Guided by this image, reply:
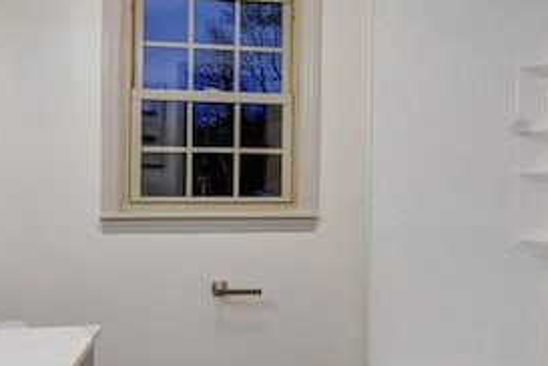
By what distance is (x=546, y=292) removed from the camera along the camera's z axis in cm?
232

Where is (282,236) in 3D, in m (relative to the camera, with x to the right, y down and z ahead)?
(0.04, 0.21, 2.23)

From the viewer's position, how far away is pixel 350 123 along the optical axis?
2.26m

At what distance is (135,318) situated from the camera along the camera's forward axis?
2.16 m

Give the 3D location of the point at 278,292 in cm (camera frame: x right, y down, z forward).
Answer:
(2, 44, 222)

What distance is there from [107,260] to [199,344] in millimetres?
484

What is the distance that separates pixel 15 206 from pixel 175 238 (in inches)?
23.4

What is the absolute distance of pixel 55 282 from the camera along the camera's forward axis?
2.13 m

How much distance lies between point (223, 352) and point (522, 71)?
67.2 inches

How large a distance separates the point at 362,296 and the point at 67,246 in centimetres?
117

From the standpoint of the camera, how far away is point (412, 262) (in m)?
2.26

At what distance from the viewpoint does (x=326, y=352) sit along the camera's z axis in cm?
226

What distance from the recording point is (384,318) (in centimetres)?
224

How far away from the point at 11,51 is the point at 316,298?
1.50 metres

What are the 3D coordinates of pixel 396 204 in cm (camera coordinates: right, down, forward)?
(51, 9, 225)

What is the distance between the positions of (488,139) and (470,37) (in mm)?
441

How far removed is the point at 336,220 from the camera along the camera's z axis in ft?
7.41

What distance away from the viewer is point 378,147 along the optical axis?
2234mm
